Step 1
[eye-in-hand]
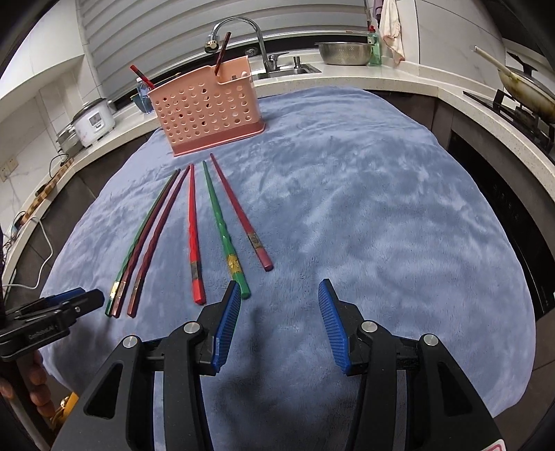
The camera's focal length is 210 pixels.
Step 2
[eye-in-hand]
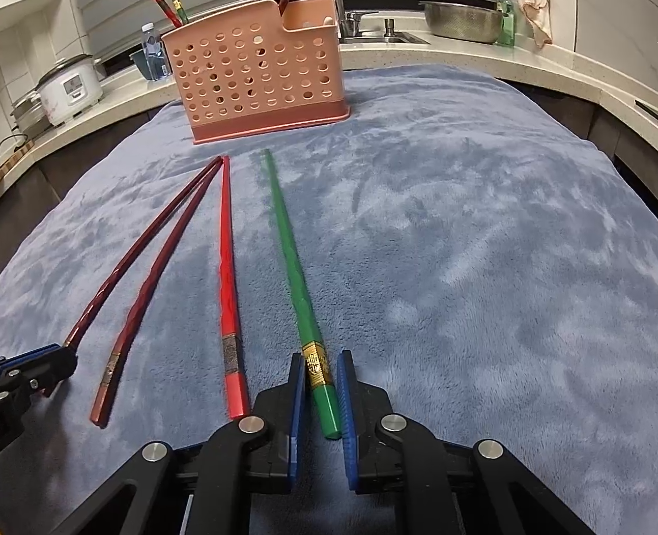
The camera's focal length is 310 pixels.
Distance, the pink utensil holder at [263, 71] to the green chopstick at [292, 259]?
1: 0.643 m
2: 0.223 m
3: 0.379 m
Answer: 2: 0.223 m
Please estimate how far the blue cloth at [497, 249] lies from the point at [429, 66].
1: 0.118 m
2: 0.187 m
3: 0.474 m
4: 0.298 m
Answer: 3: 0.474 m
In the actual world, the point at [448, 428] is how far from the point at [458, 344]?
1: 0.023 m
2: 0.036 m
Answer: 2: 0.036 m
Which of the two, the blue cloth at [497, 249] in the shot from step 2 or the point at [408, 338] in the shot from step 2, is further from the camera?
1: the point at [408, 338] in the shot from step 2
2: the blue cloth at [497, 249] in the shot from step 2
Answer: 2: the blue cloth at [497, 249] in the shot from step 2
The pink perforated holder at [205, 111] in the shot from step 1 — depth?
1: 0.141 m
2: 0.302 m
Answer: 2: 0.302 m
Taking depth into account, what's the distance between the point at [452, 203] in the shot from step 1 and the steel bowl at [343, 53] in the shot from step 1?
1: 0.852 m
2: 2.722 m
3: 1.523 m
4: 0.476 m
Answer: 1: 0.852 m
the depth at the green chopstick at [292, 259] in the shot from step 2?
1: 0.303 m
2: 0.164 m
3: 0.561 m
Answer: 2: 0.164 m
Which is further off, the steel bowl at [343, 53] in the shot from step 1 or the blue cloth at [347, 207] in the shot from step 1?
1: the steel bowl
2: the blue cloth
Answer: 1: the steel bowl
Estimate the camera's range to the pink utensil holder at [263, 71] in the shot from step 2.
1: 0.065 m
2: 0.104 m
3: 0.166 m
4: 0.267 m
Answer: 4: 0.267 m
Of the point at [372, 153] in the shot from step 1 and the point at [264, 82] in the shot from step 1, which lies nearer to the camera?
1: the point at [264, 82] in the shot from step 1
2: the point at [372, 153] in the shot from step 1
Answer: 2: the point at [372, 153] in the shot from step 1
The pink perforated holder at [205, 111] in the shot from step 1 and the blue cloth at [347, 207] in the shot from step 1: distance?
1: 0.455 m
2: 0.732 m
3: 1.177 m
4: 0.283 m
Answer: 4: 0.283 m
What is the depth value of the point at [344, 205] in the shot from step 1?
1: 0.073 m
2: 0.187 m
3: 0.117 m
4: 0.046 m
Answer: 2: 0.187 m
